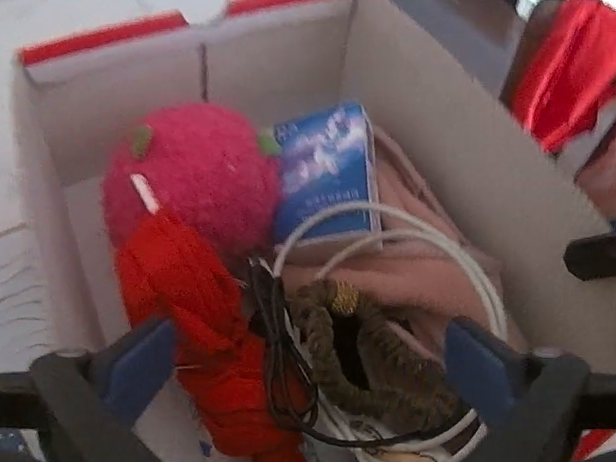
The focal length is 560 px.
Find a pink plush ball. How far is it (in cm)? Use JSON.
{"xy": [207, 170], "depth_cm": 24.5}
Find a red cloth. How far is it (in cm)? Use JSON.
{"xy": [565, 85], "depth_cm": 54.6}
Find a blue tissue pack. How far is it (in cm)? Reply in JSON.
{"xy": [327, 160], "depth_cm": 27.4}
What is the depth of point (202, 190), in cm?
24.3
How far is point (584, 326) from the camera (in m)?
0.231
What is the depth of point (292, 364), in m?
0.223
